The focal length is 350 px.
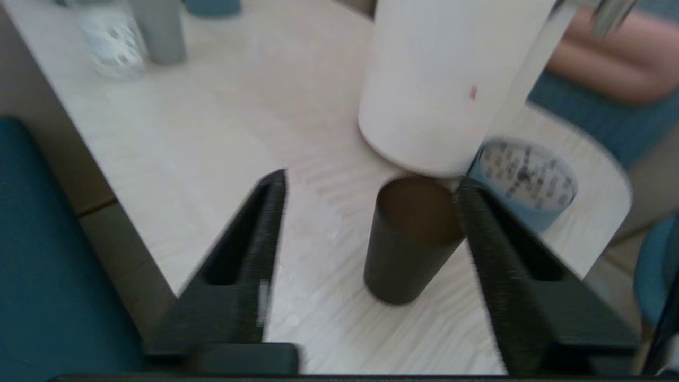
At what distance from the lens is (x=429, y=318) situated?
34.0cm

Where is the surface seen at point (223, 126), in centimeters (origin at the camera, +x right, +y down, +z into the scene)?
(-18.0, -10.3, 52.5)

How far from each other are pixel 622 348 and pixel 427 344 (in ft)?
0.914

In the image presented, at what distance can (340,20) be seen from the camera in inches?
33.95

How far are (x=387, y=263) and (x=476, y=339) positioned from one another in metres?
0.124

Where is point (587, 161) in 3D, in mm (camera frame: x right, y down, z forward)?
(391, -51, 545)

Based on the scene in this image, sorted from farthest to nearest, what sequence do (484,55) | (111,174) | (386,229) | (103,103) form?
(103,103) → (111,174) → (484,55) → (386,229)

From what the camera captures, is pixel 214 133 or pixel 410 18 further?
pixel 214 133

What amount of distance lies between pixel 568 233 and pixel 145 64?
0.700 meters

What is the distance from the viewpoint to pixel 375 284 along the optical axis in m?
0.334

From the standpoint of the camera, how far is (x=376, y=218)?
283 millimetres

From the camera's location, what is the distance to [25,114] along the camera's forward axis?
1.025 metres

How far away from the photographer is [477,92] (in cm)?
37.8

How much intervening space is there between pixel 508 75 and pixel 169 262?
407 mm

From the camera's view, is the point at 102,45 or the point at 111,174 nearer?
the point at 111,174

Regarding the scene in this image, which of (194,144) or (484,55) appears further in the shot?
(194,144)

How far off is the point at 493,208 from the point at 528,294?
0.039 meters

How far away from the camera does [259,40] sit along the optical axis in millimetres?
743

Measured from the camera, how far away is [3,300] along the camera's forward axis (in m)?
0.631

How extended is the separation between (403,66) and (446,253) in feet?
0.750

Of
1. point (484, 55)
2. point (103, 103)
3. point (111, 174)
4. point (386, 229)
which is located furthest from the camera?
point (103, 103)

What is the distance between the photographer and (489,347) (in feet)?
1.064

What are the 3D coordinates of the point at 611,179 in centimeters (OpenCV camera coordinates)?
(41.0, -2.0, 51.9)
